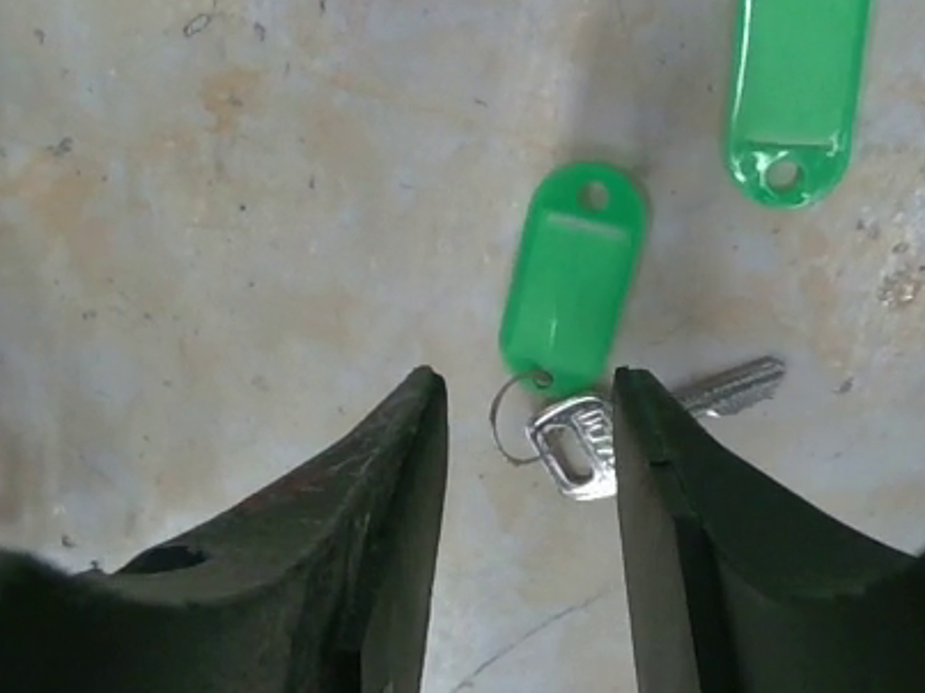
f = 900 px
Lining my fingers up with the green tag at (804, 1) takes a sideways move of 4 cm right.
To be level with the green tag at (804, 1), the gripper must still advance 5 cm.
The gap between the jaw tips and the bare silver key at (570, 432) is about 4 cm.
